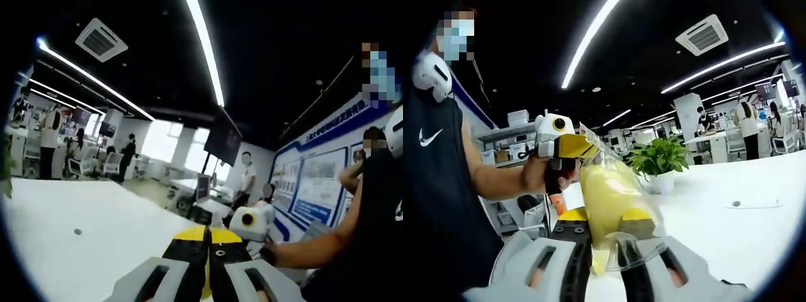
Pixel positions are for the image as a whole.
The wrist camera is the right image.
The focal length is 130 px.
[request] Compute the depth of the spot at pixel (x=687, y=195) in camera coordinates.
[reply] 566 mm.
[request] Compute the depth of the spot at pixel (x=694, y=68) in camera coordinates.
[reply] 2623 mm.
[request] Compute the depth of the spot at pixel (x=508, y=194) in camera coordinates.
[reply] 234 mm.
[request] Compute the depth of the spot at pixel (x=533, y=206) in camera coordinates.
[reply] 1204 mm.
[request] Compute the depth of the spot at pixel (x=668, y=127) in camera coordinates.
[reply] 5449 mm.
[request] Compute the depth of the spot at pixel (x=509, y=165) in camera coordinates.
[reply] 1684 mm.
